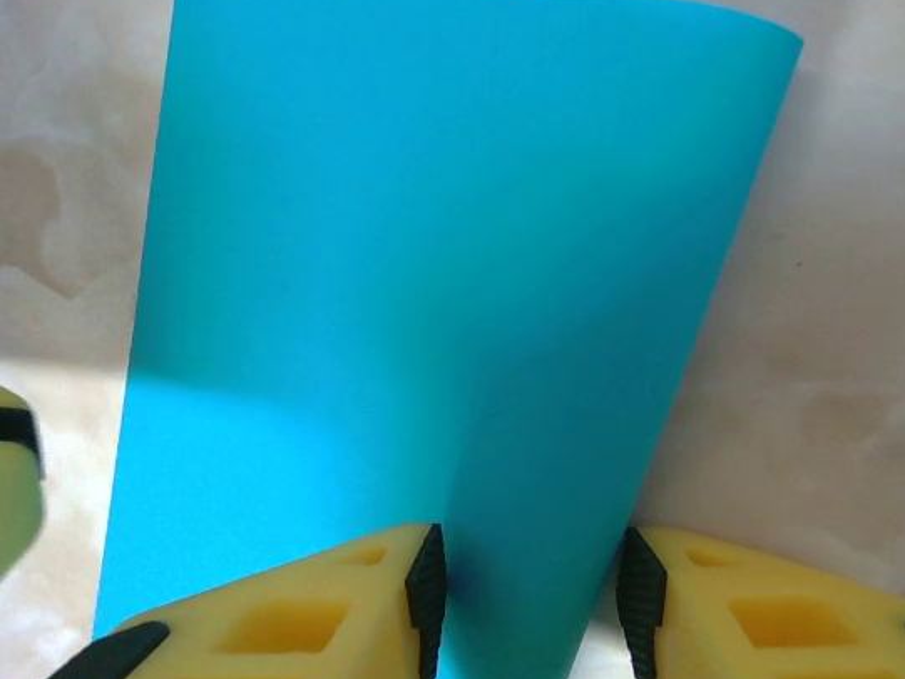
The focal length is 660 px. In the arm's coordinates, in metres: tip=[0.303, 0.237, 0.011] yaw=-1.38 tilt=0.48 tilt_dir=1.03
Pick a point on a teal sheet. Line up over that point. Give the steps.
Teal sheet: at (447, 199)
Where the gripper would land: (540, 555)
Gap right in the picture ≈ -0.013 m
Gap up in the picture ≈ 0.050 m
Picture right, in the arm's axes = (cos(yaw), sin(yaw)) = (cos(-1.38), sin(-1.38)) = (0.190, -0.982)
Picture up, in the arm's axes = (-sin(yaw), cos(yaw)) = (0.982, 0.190)
Move = gap right · picture right + gap up · picture up = -0.013 · (0.190, -0.982) + 0.050 · (0.982, 0.190) = (0.047, 0.022) m
Target = tip + move = (0.303, 0.237) + (0.047, 0.022) = (0.350, 0.259) m
Length of the move = √(0.047² + 0.022²) = 0.052 m
Lined up before the move (within 0.02 m)? 0.052 ≥ 0.02, so no
